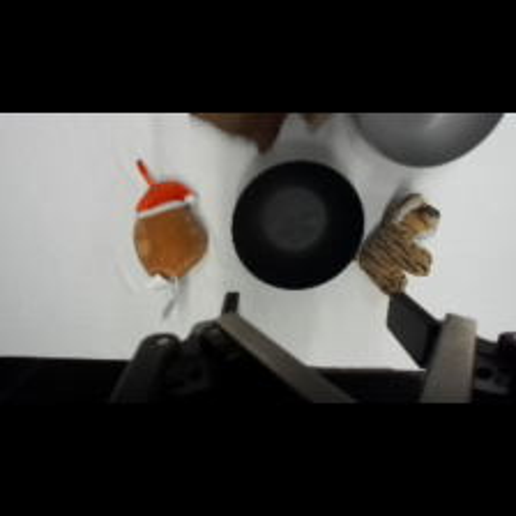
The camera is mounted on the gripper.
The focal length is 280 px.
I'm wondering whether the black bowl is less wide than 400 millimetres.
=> Yes
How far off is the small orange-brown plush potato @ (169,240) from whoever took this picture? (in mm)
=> 363 millimetres
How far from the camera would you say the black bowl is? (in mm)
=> 426 millimetres
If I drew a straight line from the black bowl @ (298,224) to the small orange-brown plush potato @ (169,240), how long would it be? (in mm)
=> 190 millimetres
